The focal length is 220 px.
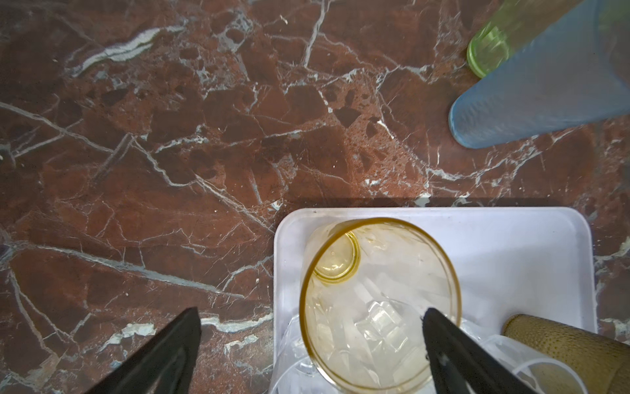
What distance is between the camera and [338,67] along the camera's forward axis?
0.263m

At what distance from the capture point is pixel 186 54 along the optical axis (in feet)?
0.808

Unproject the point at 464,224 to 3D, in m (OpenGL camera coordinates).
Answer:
(0.180, -0.032, -0.265)

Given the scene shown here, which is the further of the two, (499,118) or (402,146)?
(402,146)

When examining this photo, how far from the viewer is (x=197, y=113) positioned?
0.244 meters

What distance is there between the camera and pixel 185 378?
8.3 cm

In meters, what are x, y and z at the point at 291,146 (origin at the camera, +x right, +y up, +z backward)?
(-0.026, 0.053, -0.253)

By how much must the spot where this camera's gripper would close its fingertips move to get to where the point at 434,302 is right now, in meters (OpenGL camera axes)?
(0.070, -0.006, -0.033)

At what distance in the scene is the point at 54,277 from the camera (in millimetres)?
222

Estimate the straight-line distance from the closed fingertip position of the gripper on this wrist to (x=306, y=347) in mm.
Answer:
20

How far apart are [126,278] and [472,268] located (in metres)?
0.384

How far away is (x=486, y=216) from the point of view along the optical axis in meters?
0.268

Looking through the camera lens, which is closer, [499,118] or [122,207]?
[499,118]

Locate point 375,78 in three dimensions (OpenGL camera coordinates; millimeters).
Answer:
(74, 132, -267)

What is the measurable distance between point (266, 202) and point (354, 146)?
0.118 m

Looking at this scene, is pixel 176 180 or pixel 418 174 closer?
pixel 176 180

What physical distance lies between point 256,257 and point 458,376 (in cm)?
20.0

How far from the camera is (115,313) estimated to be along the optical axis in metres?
0.226

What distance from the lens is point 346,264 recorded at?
9.72 inches

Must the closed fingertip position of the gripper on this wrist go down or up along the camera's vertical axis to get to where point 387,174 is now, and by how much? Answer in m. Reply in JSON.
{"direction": "up", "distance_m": 0.074}

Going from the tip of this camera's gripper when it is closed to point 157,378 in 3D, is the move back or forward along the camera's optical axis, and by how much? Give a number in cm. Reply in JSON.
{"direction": "back", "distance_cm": 2.5}

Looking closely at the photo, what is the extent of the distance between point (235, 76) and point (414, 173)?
0.233 meters

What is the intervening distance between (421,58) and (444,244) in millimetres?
213

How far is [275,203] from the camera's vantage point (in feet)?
0.812

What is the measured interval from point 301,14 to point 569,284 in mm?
451
